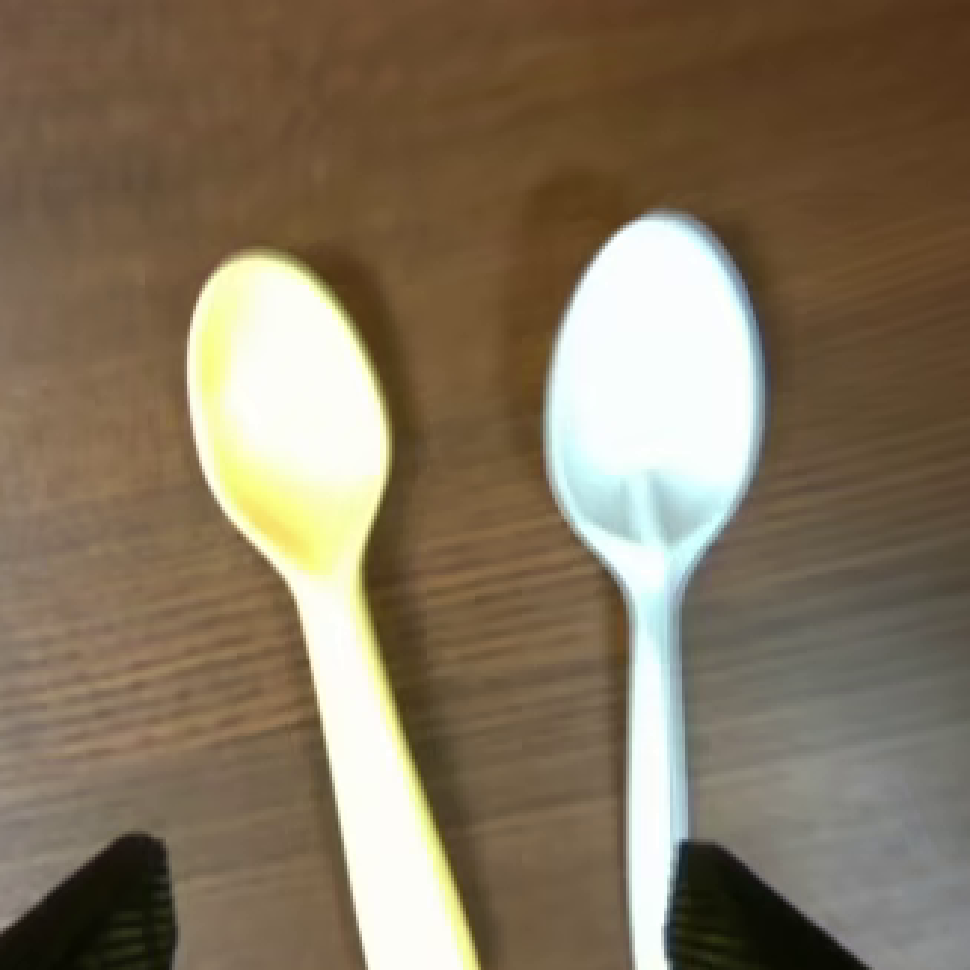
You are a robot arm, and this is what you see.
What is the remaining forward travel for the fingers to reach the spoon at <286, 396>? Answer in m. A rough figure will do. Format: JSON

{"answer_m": 0.09}

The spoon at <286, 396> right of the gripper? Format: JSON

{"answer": false}

